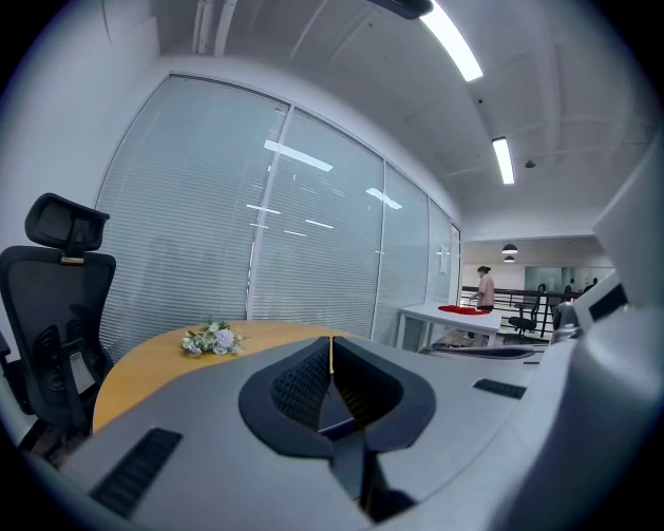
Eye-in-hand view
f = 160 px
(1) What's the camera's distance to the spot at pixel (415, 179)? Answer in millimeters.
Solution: around 1942 millimeters
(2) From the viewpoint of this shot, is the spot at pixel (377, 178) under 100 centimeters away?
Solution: no
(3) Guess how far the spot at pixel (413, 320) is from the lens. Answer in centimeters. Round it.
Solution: around 180 centimeters
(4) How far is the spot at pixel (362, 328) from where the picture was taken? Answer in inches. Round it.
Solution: around 54 inches
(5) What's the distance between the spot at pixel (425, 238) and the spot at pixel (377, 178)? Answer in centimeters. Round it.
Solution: around 115 centimeters
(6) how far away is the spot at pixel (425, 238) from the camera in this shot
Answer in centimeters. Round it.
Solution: around 206 centimeters
